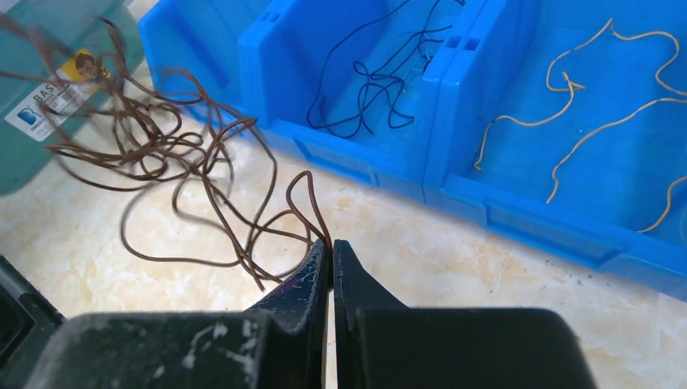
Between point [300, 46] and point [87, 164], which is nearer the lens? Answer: point [300, 46]
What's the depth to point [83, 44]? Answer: 433 millimeters
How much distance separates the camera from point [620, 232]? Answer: 181 millimeters
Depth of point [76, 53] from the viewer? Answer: 430 millimeters
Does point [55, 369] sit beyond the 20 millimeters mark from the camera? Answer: yes
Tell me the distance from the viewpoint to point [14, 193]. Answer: 450 millimeters
